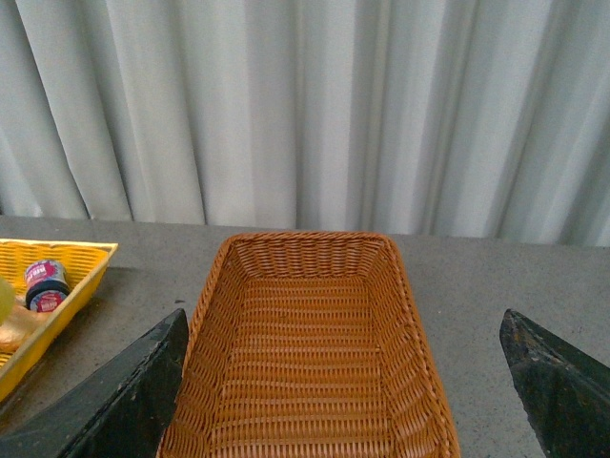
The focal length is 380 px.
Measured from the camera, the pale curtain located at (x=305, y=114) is 0.611 meters away.
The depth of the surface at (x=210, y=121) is 0.616 meters.
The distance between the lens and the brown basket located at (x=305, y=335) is 0.454 meters.
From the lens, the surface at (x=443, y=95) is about 0.585 meters away.
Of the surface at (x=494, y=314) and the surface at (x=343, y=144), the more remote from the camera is the surface at (x=343, y=144).
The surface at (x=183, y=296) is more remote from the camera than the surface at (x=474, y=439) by 0.181 meters.
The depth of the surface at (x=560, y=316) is 0.505 meters.
